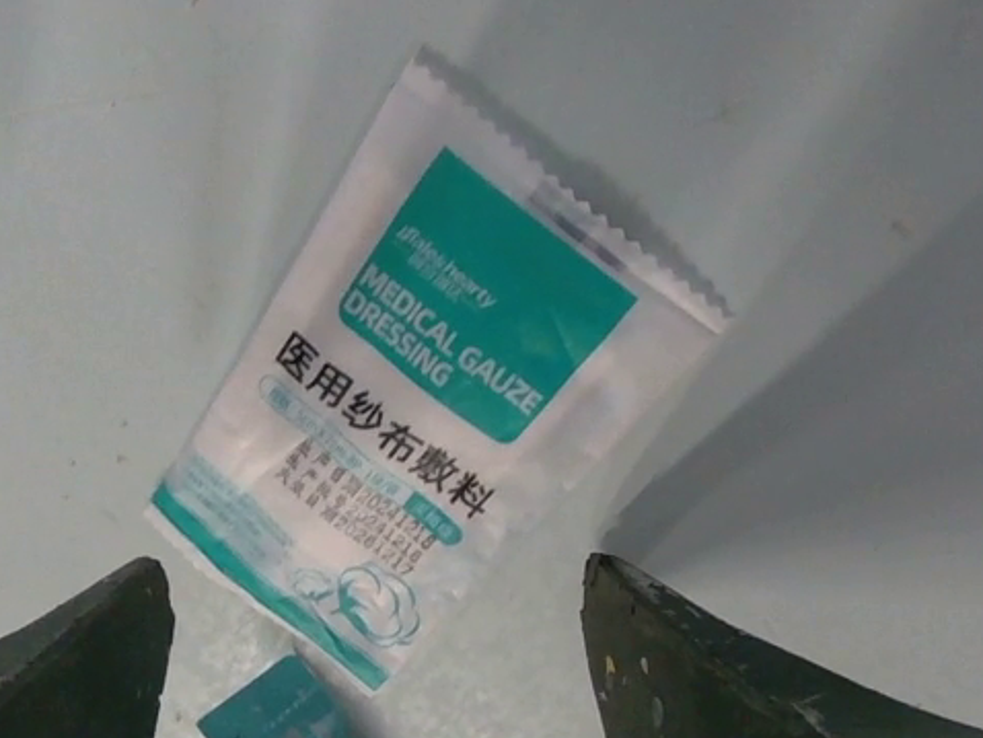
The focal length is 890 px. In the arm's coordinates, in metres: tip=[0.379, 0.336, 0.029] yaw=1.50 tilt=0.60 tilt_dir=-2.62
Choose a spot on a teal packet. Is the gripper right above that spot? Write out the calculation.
Teal packet: at (272, 730)
Going straight down, the gripper lands at: (403, 540)
Error right in the image: about -0.025 m
Error up in the image: about -0.045 m
Image right, in the arm's axes = (cos(yaw), sin(yaw)) = (cos(1.50), sin(1.50)) = (0.071, 0.997)
Image up, in the arm's axes = (-sin(yaw), cos(yaw)) = (-0.997, 0.071)
Move = error right * image right + error up * image up = -0.025 * (0.071, 0.997) + (-0.045) * (-0.997, 0.071) = (0.043, -0.028) m
Target = tip + move = (0.379, 0.336) + (0.043, -0.028) = (0.422, 0.308) m
Length of the move = sqrt(0.043^2 + (-0.028)^2) = 0.051 m
Lined up (within 0.02 m)? 0.051 >= 0.02, so no
